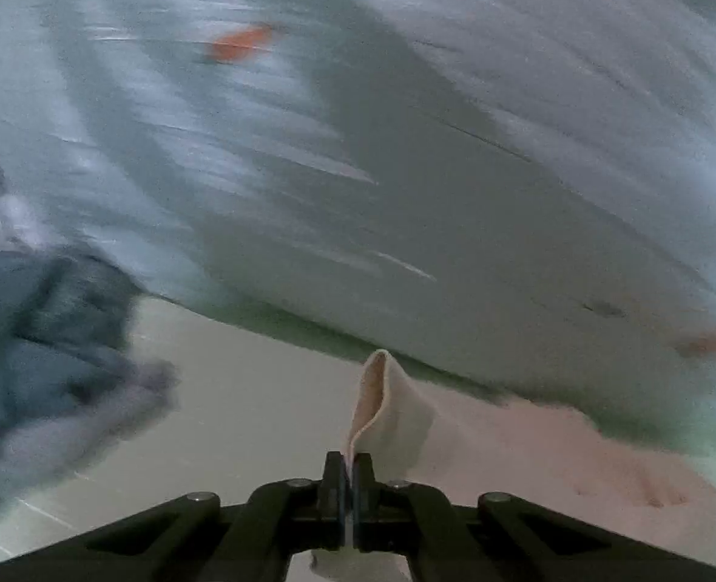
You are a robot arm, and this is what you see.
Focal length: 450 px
[request] What distance separates the point at (174, 146) from the camera? (Unit: cm) Digits only.
[reply] 38.8
[request] The point at (583, 391) and the point at (555, 282): which of them is farther from the lens?
[reply] point at (583, 391)
[request] How much extra depth does the point at (326, 442) have over the point at (442, 172)? (Unit: cm) Digits only.
[reply] 7.3
[request] Estimate how far from the lens the point at (431, 143) is. (Unit: cm) Digits only.
[reply] 31.2
[request] Tell me the distance from the camera to the point at (491, 277). (Unit: cm) Digits only.
[reply] 36.2
[request] Estimate how far the point at (491, 277) lies from the point at (555, 282) in the physical scene. (Unit: cm) Digits only.
[reply] 5.4
